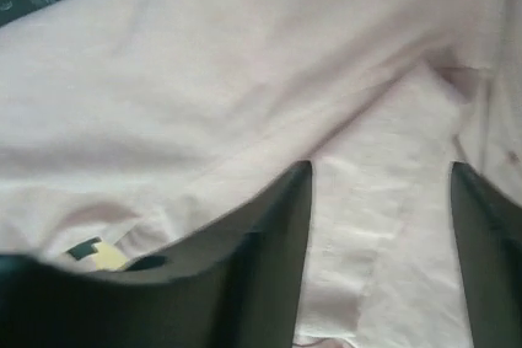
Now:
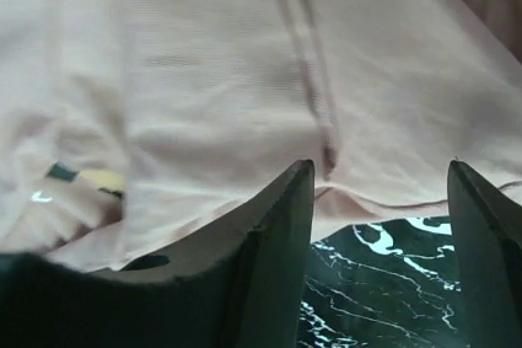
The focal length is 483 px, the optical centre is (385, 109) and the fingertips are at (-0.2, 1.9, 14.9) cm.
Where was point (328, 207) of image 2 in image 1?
out of view
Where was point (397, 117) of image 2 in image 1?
[421, 306]
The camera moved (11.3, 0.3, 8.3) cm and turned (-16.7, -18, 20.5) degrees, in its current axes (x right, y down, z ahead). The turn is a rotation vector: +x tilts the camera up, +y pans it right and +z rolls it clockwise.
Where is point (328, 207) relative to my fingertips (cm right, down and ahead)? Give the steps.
In image 1: out of view, so can't triangulate
Depth by eye ≈ 20.0 cm
Right of the camera = (x - centre x) · depth / focal length = (328 - 385) · 20.0 / 483 = -2.4 cm
Down from the camera = (y - centre y) · depth / focal length = (207 - 109) · 20.0 / 483 = 4.1 cm
Offset = (right, down, depth) - fingertips = (-2.4, 4.1, 20.0) - (-0.2, 1.9, 14.9) = (-2.2, 2.2, 5.1) cm
Between the fingers? no
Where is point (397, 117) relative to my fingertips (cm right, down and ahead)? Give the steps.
In image 1: (421, 306)
Lens distortion: small
With the camera's turn undone = (421, 306) rotated by (16.7, 18, -20.5) degrees = (618, 115)
Parallax in x = 618 - 397 = 221 px
Pixels from centre = 618 - 385 = 233 px
Depth = (focal length · move right - pixels from centre · move ahead) / parallax = (483 · 11.3 - 233 · 8.3) / 221 = (5457.9 - 1933.9) / 221 = 3524 / 221 = 15.9 cm
Right of the camera = (x - centre x) · depth / focal length = (397 - 385) · 15.9 / 483 = 0.4 cm
Down from the camera = (y - centre y) · depth / focal length = (117 - 109) · 15.9 / 483 = 0.3 cm
Offset = (right, down, depth) - fingertips = (0.4, 0.3, 15.9) - (-0.2, 1.9, 14.9) = (0.6, -1.6, 1.0) cm
Between the fingers? no
